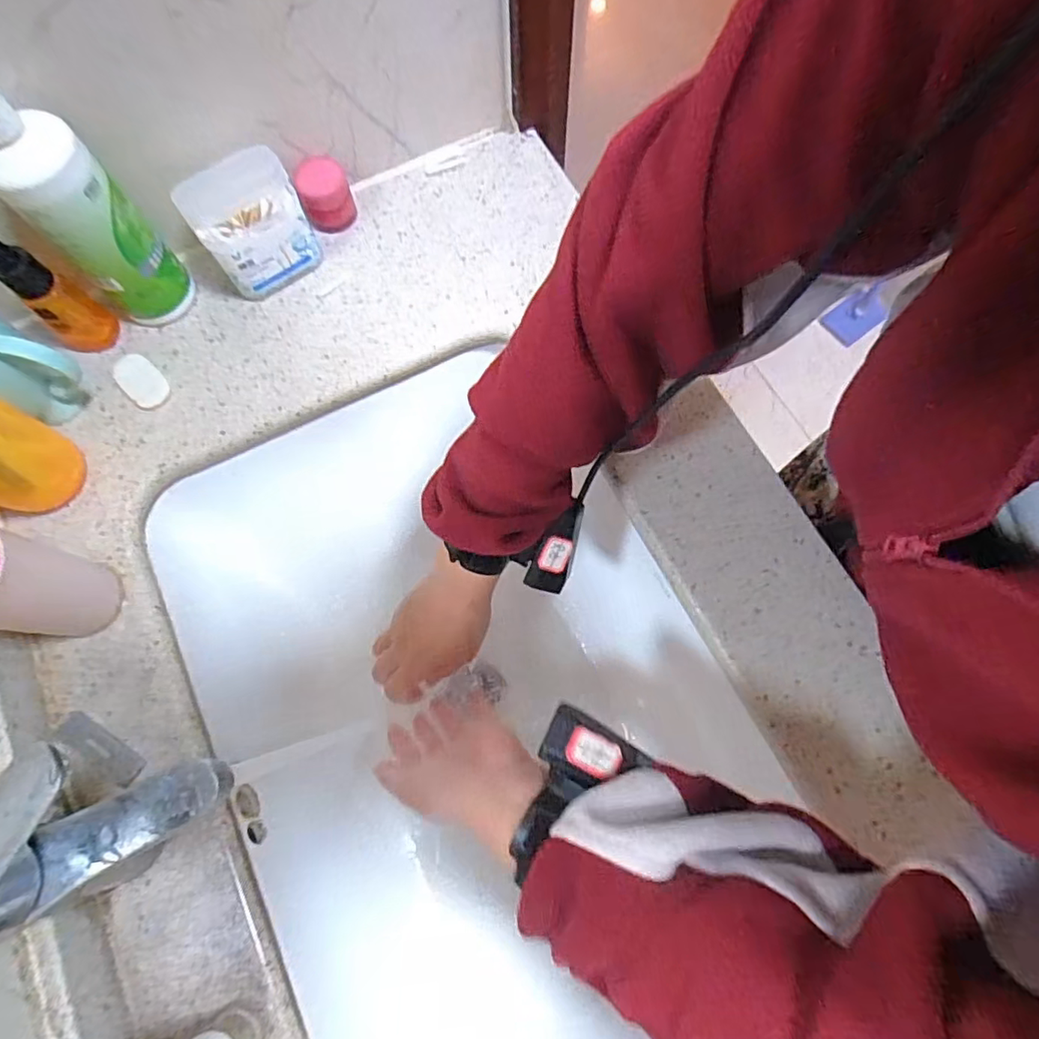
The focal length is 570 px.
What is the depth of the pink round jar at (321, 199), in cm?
53.6
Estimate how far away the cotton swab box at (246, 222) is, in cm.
49.6
